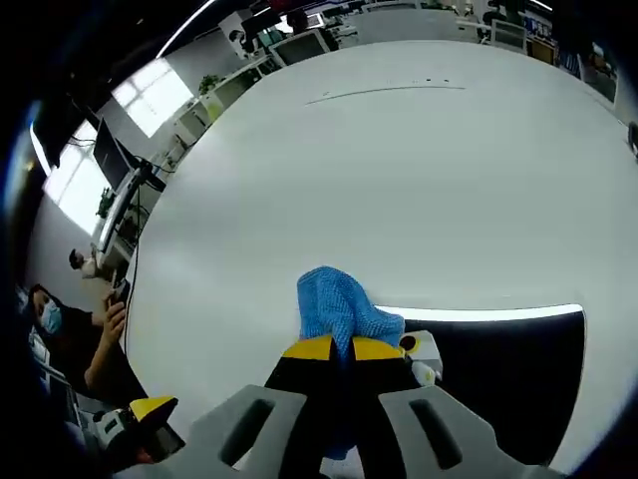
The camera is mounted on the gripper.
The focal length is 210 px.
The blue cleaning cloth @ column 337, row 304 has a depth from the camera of 11.2 centimeters.
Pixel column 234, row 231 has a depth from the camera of 23.6 centimeters.
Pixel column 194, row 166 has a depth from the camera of 43.6 centimeters.
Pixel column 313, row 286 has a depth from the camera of 12.6 centimeters.
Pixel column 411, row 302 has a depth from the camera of 13.2 centimeters.
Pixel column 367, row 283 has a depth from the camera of 15.2 centimeters.
